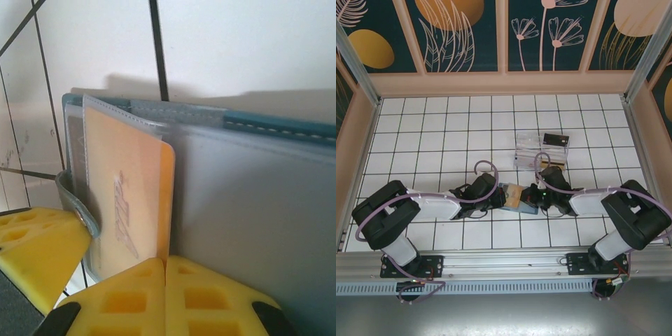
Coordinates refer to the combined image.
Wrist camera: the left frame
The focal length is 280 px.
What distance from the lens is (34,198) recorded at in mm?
234

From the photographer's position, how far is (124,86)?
108 millimetres

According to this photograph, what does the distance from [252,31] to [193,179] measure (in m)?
0.04

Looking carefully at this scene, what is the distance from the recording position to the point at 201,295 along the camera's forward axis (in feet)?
0.23

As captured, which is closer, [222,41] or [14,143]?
[222,41]

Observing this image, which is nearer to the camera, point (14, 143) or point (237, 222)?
point (237, 222)

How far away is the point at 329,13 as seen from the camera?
5.5cm

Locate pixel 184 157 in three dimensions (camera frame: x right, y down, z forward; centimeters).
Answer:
(0.5, -0.3, 7.5)

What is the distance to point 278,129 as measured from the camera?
0.06 metres

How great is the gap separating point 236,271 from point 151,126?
1.80 inches

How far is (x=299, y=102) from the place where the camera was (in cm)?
6.2

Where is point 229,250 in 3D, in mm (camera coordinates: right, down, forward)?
(16, 21, 72)

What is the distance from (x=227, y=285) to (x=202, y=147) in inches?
1.41

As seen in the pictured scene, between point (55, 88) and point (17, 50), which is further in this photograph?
point (17, 50)

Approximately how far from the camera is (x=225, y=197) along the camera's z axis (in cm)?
6.8

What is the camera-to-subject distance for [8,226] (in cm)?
12.9

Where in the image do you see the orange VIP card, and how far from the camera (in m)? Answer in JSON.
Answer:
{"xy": [123, 196], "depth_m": 0.098}

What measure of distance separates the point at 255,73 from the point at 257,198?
0.099 ft
